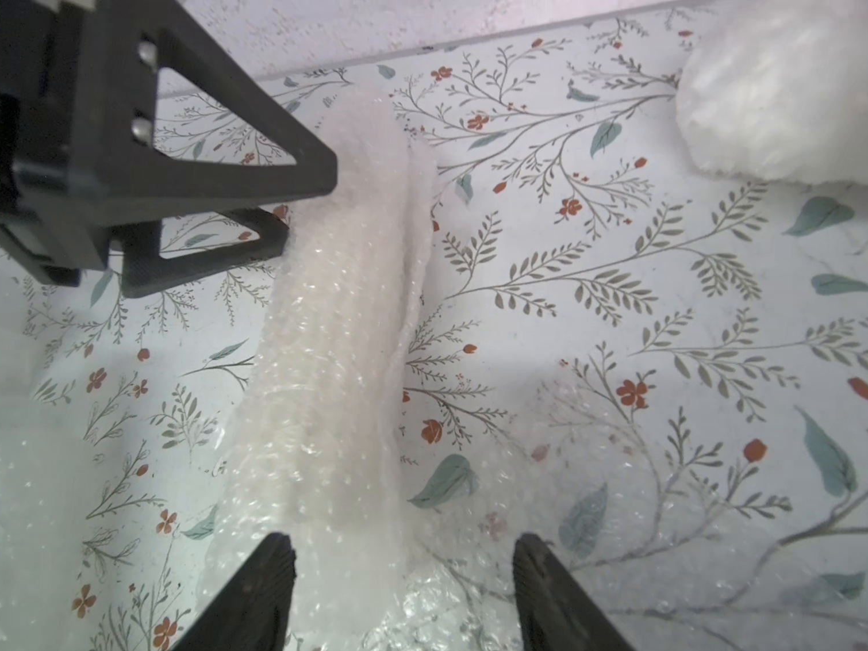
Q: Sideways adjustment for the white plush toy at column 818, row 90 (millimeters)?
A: 168 mm right
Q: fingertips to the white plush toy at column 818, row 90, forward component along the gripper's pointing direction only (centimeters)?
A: 12.0 cm
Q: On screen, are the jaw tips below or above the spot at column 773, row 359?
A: below
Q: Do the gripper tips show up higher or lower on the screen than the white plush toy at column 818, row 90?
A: lower
